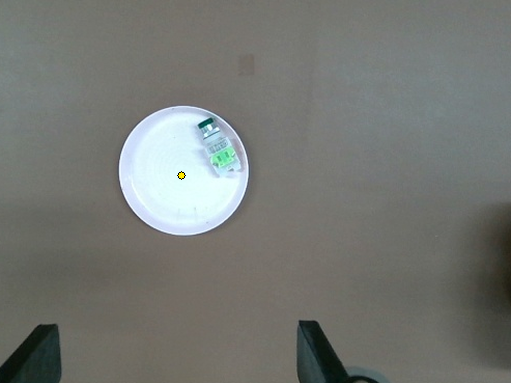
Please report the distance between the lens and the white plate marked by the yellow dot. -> 586 millimeters
